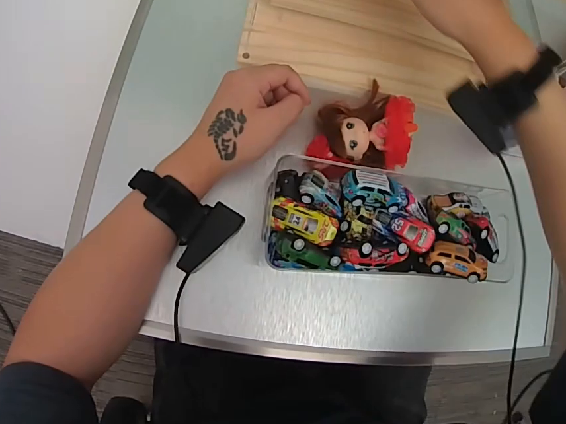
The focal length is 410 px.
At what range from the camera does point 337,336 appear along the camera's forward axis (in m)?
0.40

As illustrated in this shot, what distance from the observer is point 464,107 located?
0.33 metres

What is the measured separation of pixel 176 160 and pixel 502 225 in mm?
339

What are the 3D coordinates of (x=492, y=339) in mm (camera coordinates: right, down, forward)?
(246, 159, 422)

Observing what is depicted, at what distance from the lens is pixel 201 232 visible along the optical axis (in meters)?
0.35

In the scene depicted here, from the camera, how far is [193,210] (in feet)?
1.13

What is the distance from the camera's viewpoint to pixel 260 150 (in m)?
0.35

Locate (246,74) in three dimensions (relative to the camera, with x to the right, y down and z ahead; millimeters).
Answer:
(-31, -119, 337)

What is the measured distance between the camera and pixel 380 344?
0.40 meters

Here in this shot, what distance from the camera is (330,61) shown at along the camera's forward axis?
41.7cm

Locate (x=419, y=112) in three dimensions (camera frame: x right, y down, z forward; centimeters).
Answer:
(16.0, -11.1, 44.2)

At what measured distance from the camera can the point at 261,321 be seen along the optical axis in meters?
0.38

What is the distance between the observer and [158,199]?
322 mm
